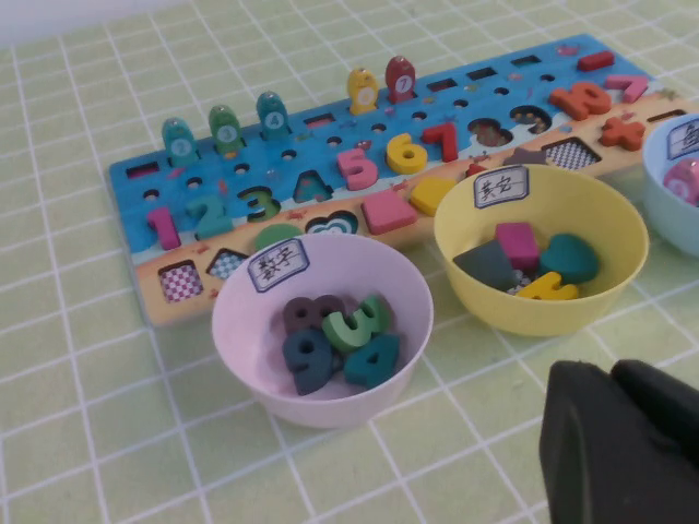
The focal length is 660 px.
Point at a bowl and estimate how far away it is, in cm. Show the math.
Location: (347, 266)
Opposite edges: (277, 415), (360, 237)
Size in pixels = √((360 - 277)² + (415 - 237)²) = 196 px
True size ≈ 11.5 cm
Depth = focal length × true size / size in pixels = 660 × 11.5 / 196 = 38.7 cm
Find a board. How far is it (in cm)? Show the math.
Location: (282, 179)
Opposite edges: (127, 247), (672, 91)
Size in pixels = √((672 - 127)² + (247 - 91)²) = 567 px
True size ≈ 44.0 cm
Depth = focal length × true size / size in pixels = 660 × 44.0 / 567 = 51.2 cm
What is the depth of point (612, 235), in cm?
40.3
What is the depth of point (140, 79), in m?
0.622
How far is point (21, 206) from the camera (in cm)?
50.7
